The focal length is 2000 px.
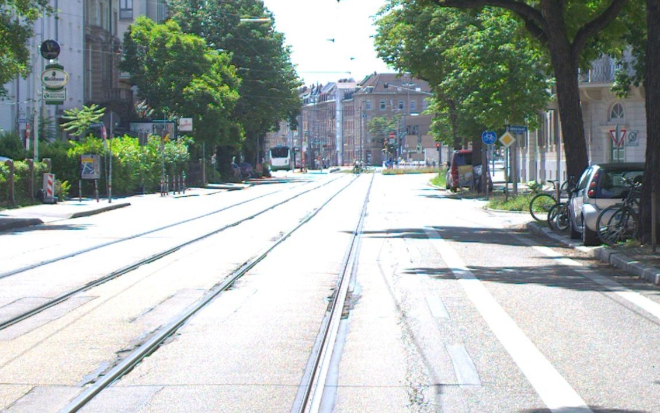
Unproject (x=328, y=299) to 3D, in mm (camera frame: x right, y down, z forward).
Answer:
(-16, 955, 20744)

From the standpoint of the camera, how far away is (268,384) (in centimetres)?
1321

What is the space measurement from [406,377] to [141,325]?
4617 millimetres

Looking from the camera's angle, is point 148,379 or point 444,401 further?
point 148,379

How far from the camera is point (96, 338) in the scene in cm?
1653

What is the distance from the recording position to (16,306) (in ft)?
65.4

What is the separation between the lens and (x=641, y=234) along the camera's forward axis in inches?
1291

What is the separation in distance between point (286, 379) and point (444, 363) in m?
1.51

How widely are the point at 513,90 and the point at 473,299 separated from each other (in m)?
47.3

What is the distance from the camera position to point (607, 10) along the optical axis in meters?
45.5

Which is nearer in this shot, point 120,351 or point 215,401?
point 215,401

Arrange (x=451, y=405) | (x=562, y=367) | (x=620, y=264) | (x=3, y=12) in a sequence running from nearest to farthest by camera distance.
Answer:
(x=451, y=405) → (x=562, y=367) → (x=620, y=264) → (x=3, y=12)

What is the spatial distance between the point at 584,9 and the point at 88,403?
3332 centimetres

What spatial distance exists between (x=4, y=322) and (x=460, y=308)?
4.32 meters

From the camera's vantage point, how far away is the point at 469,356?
14.9 metres

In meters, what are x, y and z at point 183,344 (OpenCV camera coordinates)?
(-1.18, 1.11, 16.13)

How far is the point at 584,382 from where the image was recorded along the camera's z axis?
13356 millimetres

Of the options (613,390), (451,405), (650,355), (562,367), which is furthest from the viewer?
(650,355)

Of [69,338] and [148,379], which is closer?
[148,379]

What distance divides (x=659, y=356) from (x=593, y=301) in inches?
208

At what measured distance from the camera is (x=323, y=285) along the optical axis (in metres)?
22.9

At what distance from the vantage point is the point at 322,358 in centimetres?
1489

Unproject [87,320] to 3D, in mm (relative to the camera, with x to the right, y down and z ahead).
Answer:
(-2211, 1034, 18315)
